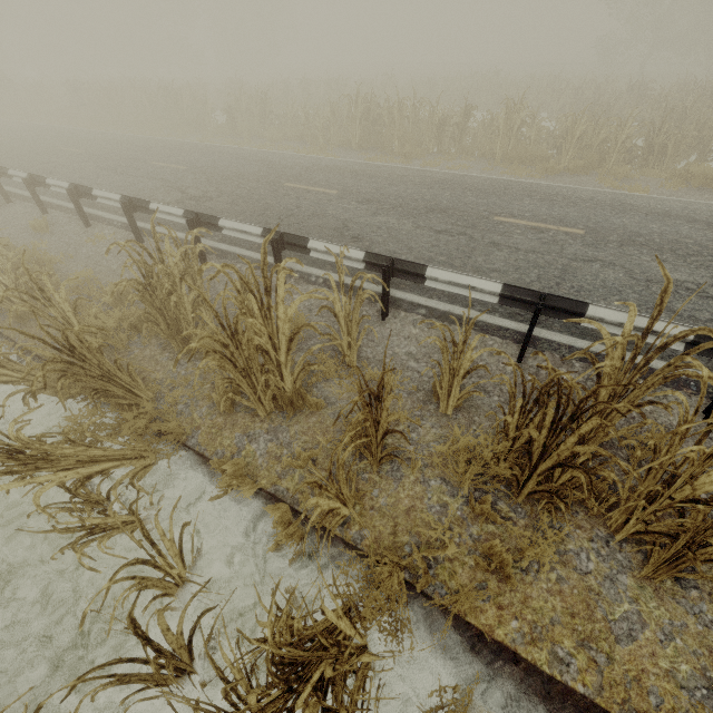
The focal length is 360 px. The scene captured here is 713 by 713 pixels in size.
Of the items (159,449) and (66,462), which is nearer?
(66,462)

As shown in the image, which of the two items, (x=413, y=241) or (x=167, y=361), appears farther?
(x=413, y=241)

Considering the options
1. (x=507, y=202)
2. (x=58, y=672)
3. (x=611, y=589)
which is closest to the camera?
(x=611, y=589)

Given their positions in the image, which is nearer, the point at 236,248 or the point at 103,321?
the point at 103,321

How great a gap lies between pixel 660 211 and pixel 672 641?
8893 mm

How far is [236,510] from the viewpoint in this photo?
3754 mm

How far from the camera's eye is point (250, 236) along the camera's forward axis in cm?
640

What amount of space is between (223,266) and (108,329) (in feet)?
9.07

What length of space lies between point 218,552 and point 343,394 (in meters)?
2.14

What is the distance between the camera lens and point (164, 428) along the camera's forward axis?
4.06m

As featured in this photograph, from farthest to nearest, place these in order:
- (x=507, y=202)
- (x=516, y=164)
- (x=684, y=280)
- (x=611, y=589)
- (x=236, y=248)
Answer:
(x=516, y=164) → (x=507, y=202) → (x=236, y=248) → (x=684, y=280) → (x=611, y=589)

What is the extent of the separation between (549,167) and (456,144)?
3712 millimetres

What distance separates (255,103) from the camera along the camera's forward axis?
16.6 meters

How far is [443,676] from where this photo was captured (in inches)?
111

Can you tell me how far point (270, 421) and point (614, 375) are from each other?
3.37 m

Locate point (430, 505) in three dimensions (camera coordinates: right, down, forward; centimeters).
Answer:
(70, 140, 335)

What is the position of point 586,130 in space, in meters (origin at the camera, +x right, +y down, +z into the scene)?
(7.99, -7.84, 12.38)

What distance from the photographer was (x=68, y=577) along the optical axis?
3.67 m

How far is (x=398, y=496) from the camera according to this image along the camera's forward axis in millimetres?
3432

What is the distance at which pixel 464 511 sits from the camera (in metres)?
3.29

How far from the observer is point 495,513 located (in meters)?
3.08

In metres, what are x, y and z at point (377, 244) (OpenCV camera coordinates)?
(0.41, -2.22, 7.07)
